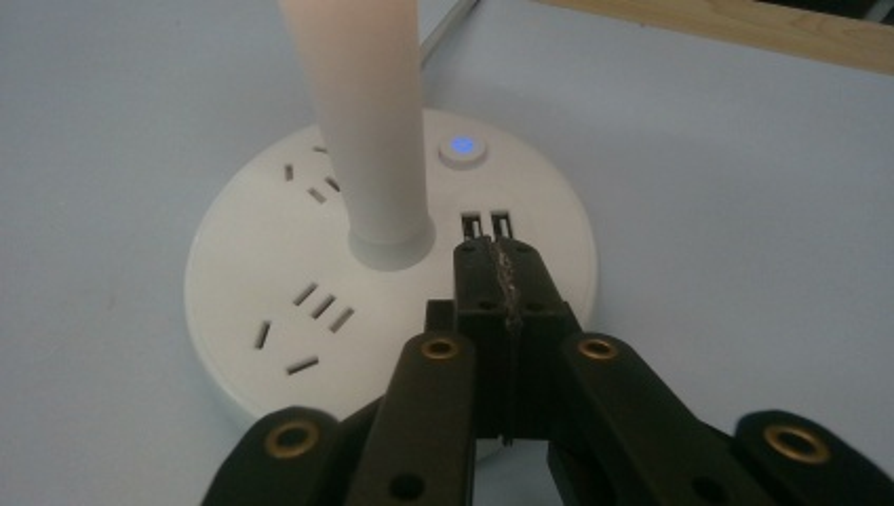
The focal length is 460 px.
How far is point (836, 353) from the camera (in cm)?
14.3
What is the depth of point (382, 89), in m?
0.082
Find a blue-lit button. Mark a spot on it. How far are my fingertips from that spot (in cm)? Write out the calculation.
Where the fingertips would meet: pixel (482, 279), depth ≈ 11.2 cm
Blue-lit button: pixel (464, 148), depth ≈ 14.8 cm
Forward = object depth - fingertip depth = 14.8 - 11.2 = 3.6 cm
Right of the fingertips ≈ -0.3 cm
Down from the fingertips ≈ -4.0 cm
Distance = √(forward² + right² + down²) = √(3.6² + (-0.3)² + (-4.0)²) = 5.4 cm
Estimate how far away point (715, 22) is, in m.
0.283
